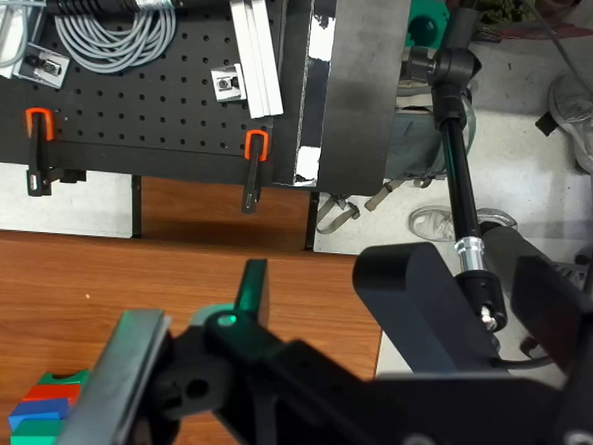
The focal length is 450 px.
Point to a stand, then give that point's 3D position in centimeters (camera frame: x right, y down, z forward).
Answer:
(416,309), at (5.2, 3.8, 19.5)

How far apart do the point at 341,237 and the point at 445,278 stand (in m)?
1.20

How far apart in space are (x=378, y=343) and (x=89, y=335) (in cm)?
40.1

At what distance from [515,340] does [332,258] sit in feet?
3.95

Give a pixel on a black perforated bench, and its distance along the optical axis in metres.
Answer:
(168, 111), 0.576 metres

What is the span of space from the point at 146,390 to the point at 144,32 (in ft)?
1.74

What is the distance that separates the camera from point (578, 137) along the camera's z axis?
124.6 cm

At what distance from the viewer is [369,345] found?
0.65 metres

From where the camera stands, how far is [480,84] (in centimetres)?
130.5

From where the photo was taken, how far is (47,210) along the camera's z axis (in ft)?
4.36

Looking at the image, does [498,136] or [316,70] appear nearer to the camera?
[316,70]

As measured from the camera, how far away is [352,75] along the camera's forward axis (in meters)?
0.57

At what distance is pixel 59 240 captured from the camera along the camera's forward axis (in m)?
0.59

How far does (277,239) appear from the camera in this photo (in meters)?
1.31

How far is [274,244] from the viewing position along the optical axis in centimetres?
131.7

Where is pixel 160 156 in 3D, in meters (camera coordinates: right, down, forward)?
(-0.174, -0.086, 0.595)

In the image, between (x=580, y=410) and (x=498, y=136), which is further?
(x=498, y=136)

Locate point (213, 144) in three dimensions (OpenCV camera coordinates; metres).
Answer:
(-0.106, -0.101, 0.589)

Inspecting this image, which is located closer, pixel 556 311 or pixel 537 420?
pixel 537 420
